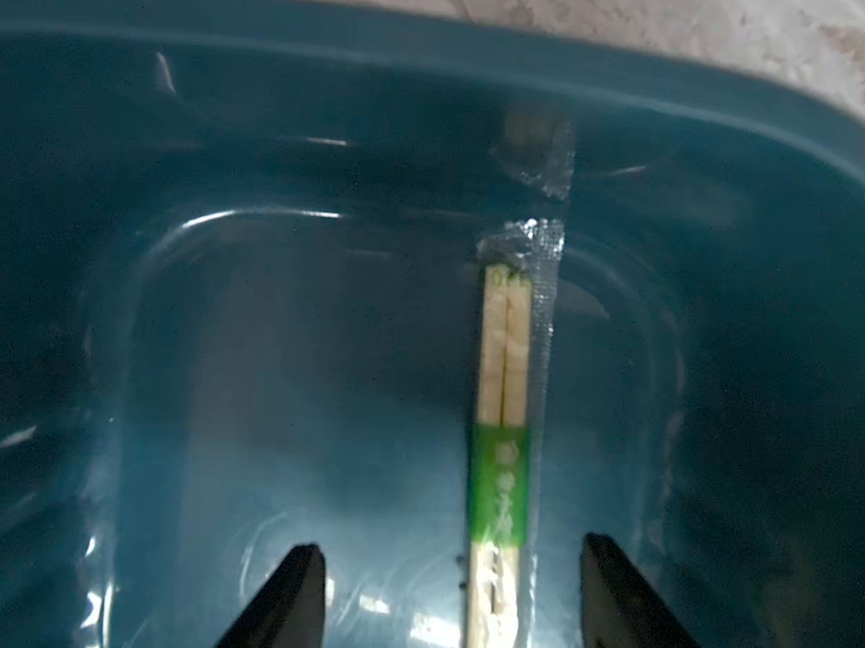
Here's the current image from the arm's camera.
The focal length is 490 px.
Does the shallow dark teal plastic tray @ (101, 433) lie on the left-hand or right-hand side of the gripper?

Left.

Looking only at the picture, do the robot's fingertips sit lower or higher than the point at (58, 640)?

Higher.

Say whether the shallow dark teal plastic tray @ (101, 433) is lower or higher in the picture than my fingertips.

Higher.

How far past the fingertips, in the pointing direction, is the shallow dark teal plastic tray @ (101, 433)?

Around 0.027 m.

